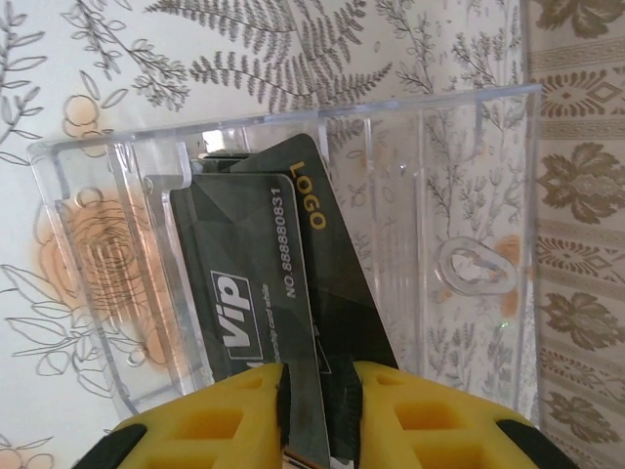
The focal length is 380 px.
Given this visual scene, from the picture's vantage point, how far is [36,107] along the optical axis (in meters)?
0.11

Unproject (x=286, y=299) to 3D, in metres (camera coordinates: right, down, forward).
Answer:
(-0.007, 0.016, 0.095)

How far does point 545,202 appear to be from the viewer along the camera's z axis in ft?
1.09

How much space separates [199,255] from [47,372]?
0.243ft

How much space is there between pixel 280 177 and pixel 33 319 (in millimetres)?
101

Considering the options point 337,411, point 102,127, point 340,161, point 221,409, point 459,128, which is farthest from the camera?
point 459,128

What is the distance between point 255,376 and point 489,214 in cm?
23.5

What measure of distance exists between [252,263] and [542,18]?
29.4cm

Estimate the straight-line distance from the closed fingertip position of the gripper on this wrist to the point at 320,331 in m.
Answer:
0.01

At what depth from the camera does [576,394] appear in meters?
0.41

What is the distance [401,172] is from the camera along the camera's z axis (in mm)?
207

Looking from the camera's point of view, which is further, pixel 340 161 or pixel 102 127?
pixel 340 161

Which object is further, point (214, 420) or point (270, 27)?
point (270, 27)

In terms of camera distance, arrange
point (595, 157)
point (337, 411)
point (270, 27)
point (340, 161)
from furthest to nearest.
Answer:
point (595, 157)
point (340, 161)
point (270, 27)
point (337, 411)

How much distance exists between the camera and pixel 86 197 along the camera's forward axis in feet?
0.41

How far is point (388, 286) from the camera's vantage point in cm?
22.0

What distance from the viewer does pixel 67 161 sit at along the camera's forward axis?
0.12 m

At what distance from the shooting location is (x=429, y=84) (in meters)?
0.21

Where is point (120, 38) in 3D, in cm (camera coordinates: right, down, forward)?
(-6.2, -6.3, 12.1)

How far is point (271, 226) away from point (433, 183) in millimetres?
159

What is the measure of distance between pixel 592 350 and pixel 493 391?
121mm

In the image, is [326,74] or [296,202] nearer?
[296,202]

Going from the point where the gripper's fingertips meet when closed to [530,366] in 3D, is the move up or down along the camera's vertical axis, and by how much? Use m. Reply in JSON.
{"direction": "down", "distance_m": 0.093}

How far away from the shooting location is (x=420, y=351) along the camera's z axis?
0.25 m

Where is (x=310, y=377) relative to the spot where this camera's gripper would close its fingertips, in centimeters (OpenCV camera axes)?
(-0.3, 0.1, 0.5)

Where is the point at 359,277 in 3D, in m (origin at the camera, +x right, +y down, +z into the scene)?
(0.010, 0.010, 0.087)

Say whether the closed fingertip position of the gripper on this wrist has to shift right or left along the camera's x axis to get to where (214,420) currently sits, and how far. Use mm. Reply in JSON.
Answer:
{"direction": "left", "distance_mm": 20}
